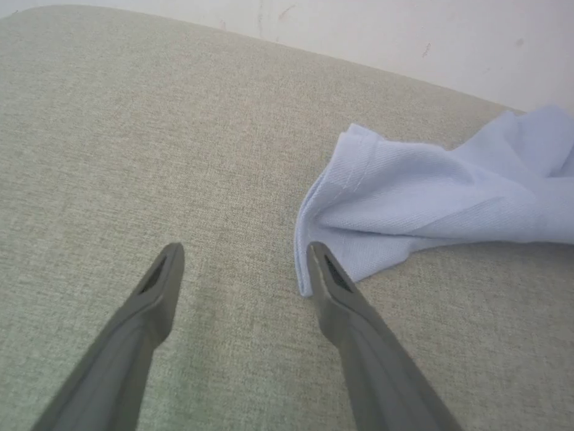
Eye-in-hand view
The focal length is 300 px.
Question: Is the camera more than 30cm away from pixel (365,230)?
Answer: No.

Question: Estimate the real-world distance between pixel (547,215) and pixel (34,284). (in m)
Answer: 0.238m.

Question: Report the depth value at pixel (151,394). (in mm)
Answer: 103mm.

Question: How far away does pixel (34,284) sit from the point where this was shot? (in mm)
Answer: 114mm.

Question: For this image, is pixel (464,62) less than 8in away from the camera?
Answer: No.

